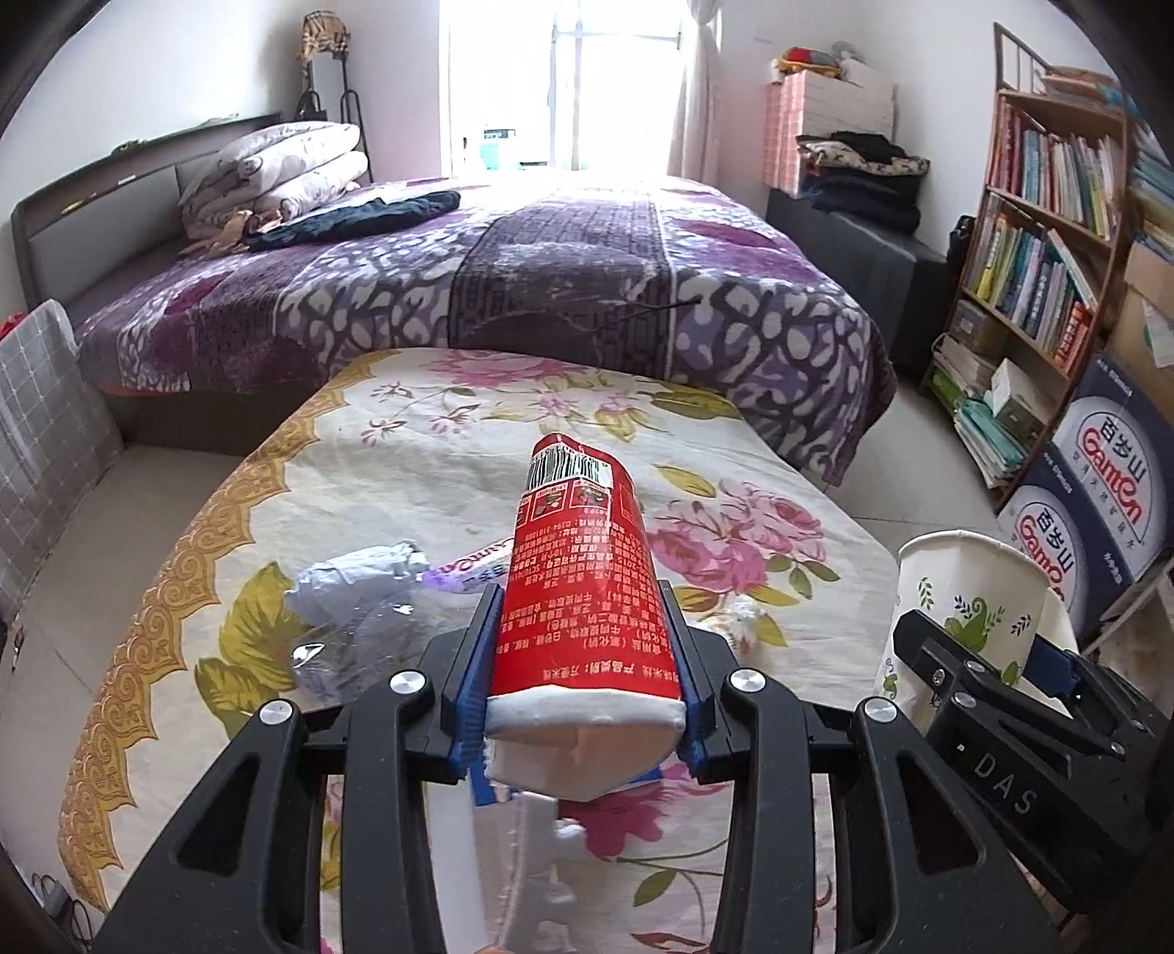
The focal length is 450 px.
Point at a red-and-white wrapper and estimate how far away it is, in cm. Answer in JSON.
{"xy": [585, 710], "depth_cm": 7.2}
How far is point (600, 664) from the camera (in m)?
0.079
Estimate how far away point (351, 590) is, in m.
0.224
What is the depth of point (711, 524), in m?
0.322
